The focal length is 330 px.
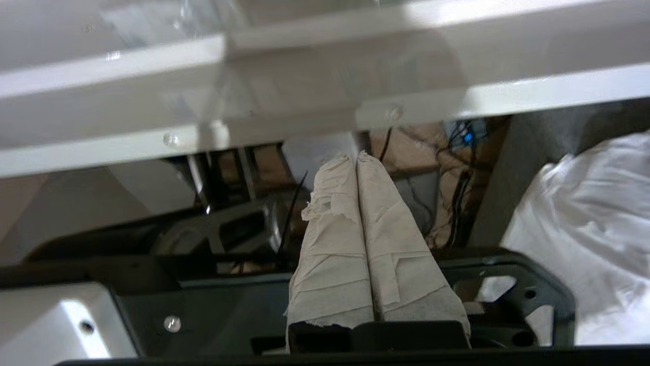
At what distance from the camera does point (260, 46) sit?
0.597ft

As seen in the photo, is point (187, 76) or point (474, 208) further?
point (474, 208)

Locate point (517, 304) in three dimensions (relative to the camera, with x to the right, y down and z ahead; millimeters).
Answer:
(110, 69, 186)

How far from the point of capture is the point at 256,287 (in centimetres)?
19.8

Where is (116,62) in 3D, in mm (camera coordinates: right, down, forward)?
(-122, -71, 190)

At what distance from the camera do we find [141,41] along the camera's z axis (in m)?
0.194

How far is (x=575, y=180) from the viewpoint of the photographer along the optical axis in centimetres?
56.0

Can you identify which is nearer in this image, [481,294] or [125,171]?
[481,294]

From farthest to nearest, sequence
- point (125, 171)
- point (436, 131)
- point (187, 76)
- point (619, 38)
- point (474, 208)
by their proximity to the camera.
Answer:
point (474, 208)
point (436, 131)
point (125, 171)
point (187, 76)
point (619, 38)

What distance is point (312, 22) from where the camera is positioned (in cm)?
17.6

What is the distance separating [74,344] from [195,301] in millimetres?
102

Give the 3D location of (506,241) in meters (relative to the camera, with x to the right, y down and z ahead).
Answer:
(0.452, 0.142, 0.811)

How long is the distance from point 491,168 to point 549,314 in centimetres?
92.2

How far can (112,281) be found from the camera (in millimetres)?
232

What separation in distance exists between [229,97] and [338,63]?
2.27 inches

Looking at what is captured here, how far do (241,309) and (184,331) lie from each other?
0.160ft

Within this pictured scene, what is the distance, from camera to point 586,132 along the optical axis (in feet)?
1.969

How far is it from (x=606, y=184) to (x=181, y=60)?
0.635m

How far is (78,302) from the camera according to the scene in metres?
0.219

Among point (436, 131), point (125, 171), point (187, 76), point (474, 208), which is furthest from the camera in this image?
point (474, 208)

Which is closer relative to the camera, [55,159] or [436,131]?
[55,159]

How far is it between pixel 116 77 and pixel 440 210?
1.153 m

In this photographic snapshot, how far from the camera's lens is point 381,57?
6.40 inches
